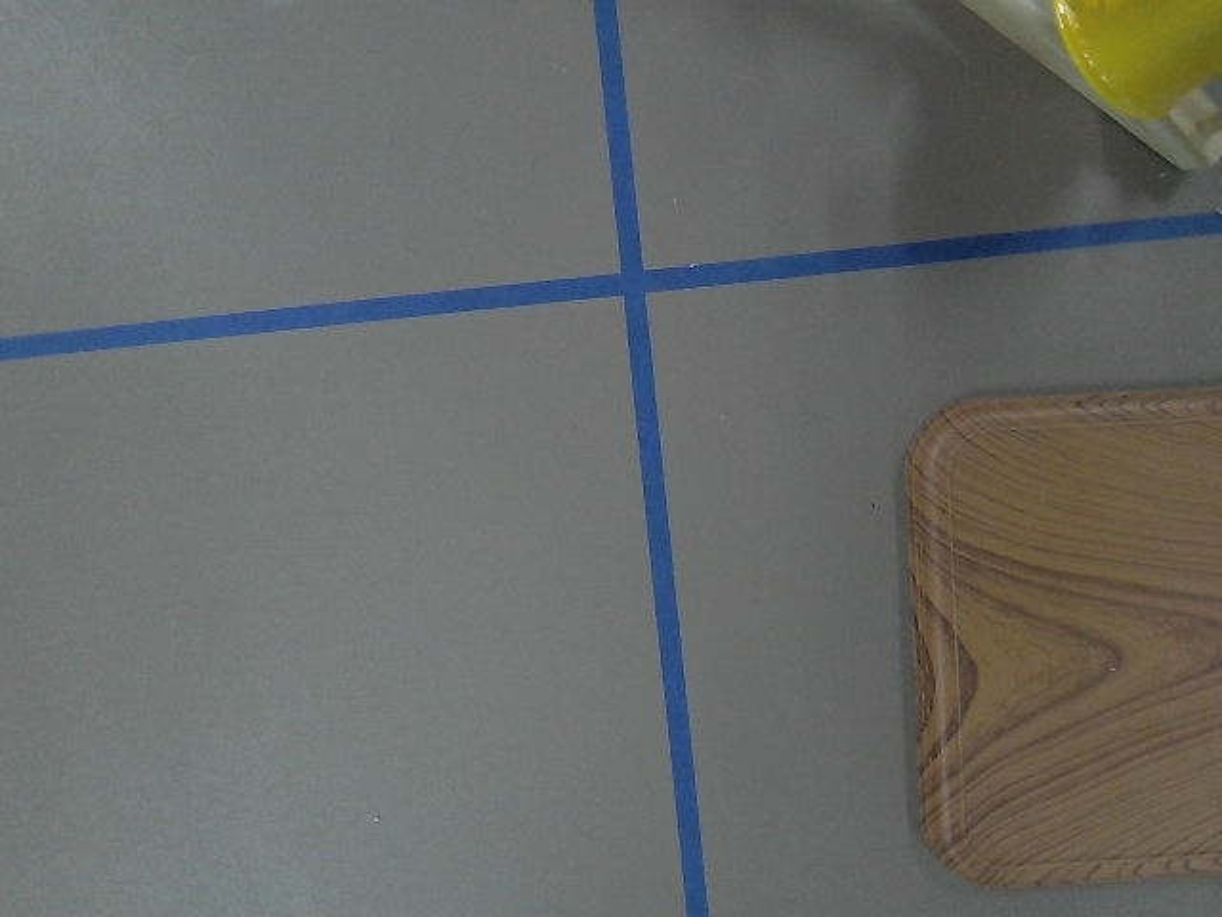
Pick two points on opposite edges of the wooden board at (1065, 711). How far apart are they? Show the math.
Actual span ≈ 21.9 cm
Edge pixels: (1065, 398), (1065, 881)
Span in the image = 881 - 398 = 483 px
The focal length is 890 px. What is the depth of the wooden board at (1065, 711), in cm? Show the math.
Distance from the camera = focal length × actual span / span in the image = 890 × 21.9 / 483 = 40.4 cm
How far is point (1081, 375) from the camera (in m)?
0.403
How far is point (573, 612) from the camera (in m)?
0.413
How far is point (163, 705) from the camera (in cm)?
41.9
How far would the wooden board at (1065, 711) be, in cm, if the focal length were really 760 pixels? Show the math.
Distance from the camera = focal length × actual span / span in the image = 760 × 21.9 / 483 = 34.5 cm
